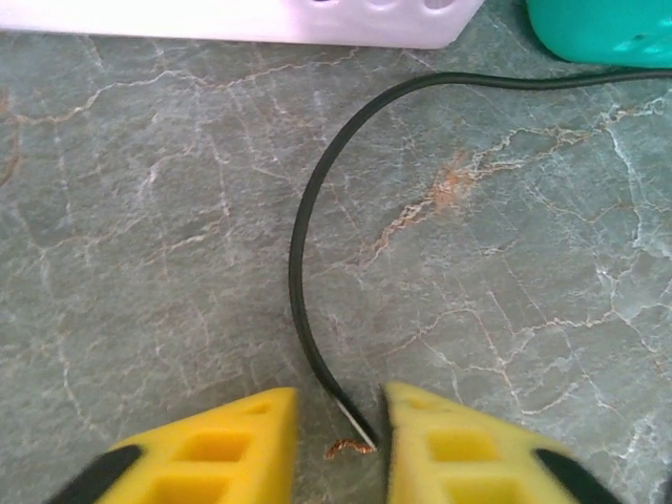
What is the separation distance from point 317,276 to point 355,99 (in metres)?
0.053

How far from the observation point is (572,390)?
11.1 cm

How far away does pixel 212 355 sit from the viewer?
0.096m

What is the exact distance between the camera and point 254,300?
100 millimetres

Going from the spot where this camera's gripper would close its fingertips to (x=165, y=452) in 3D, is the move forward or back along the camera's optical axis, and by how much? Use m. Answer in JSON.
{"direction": "back", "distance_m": 0.029}

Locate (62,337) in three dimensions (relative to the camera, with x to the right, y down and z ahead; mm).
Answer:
(-60, 19, 91)

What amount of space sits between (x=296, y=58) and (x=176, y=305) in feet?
0.247

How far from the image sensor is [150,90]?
0.351ft

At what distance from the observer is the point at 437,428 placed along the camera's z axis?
70mm

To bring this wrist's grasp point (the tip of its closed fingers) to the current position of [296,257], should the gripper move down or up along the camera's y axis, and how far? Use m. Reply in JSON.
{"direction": "up", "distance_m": 0.034}

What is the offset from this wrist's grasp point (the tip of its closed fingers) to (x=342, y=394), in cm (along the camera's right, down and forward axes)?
(0.2, -0.1, 0.5)

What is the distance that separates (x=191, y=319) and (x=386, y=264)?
0.051 m

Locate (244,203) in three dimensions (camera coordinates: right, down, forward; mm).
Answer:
(-22, -13, 105)

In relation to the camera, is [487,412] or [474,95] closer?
[487,412]

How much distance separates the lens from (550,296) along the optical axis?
116mm

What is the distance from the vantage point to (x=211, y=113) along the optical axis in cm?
10.9

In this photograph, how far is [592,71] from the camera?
0.136 meters

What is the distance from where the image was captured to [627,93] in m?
0.137

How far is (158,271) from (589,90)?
14.4cm

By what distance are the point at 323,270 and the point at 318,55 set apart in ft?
0.206

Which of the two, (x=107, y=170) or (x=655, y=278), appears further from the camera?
(x=655, y=278)

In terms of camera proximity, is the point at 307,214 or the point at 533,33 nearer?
the point at 307,214

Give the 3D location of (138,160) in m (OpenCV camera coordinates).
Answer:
(-0.048, -0.023, 0.103)

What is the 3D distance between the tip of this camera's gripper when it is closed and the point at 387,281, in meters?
0.034

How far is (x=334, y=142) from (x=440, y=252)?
42mm
